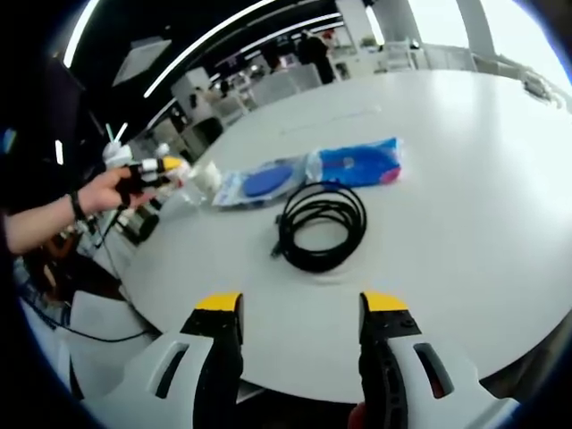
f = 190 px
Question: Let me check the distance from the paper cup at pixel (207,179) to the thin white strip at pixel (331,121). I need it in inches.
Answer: Estimated: 13.6in.

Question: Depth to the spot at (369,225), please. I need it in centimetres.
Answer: Its depth is about 21.3cm.

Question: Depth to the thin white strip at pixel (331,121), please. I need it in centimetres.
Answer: Its depth is about 46.8cm.

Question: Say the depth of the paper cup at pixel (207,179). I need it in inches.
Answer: 14.4in from the camera.

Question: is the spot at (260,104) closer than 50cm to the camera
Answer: no

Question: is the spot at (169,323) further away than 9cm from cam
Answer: yes

